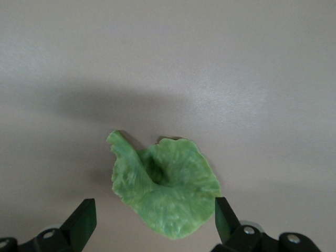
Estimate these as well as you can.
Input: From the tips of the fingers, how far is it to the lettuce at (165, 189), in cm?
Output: Approximately 6.3 cm
